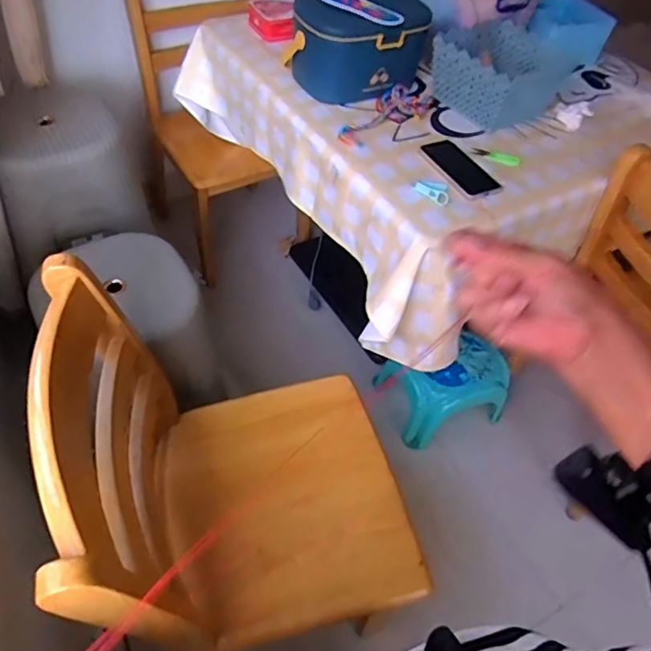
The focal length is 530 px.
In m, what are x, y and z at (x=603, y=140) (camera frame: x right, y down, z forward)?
(0.586, -0.392, 1.162)

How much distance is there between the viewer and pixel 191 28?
1561mm

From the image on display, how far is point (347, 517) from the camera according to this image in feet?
3.201

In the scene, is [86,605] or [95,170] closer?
[86,605]

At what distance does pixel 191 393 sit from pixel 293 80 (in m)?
0.716

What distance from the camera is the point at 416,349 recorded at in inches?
42.93

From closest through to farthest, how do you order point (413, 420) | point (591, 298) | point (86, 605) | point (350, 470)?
point (591, 298)
point (86, 605)
point (350, 470)
point (413, 420)

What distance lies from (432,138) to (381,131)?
0.108 m

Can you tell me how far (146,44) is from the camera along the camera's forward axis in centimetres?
154.4

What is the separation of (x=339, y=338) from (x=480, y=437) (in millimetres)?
534

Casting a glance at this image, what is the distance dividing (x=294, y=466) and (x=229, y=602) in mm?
272

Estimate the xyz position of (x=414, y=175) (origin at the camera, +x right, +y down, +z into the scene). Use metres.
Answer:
(0.163, -0.278, 0.996)

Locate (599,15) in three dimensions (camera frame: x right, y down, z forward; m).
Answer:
(0.689, -0.781, 1.381)

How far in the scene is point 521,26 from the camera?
48.73 inches

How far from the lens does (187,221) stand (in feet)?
6.344

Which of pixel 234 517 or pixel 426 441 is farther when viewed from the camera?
pixel 426 441

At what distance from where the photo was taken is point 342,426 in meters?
1.079

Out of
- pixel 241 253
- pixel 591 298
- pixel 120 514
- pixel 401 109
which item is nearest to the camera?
pixel 591 298

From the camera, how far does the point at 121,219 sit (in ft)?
3.846

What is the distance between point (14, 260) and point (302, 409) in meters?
0.718

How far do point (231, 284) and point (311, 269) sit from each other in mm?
285

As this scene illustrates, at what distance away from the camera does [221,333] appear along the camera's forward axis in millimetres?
1815

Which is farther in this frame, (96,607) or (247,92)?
(247,92)
